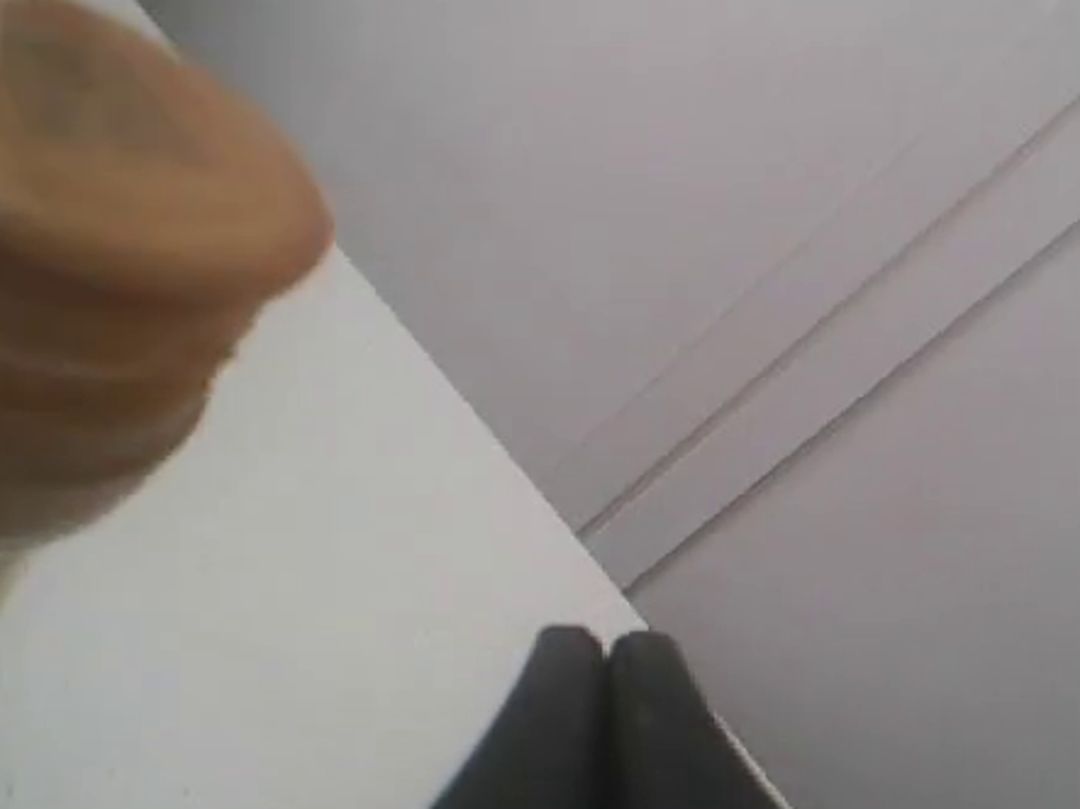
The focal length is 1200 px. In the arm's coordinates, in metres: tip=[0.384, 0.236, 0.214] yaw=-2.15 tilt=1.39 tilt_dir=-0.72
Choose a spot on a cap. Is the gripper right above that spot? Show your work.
Cap: at (37, 237)
Where the gripper would land: below the image
Gap right in the image ≈ -0.065 m
Gap up in the image ≈ -0.008 m (as if seen from straight overhead; perspective puts the point's pixel above the landing spot)
Image right, in the arm's axes = (cos(yaw), sin(yaw)) = (cos(-2.15), sin(-2.15)) = (-0.547, -0.837)
Image up, in the arm's axes = (-sin(yaw), cos(yaw)) = (0.837, -0.547)
Move = gap right · image right + gap up · image up = -0.065 · (-0.547, -0.837) + (-0.008) · (0.837, -0.547) = (0.029, 0.059) m
Target = tip + move = (0.384, 0.236) + (0.029, 0.059) = (0.413, 0.295) m
Distance to move = √(0.029² + 0.059²) = 0.066 m
Lined up (within 0.02 m)? 0.066 ≥ 0.02, so no
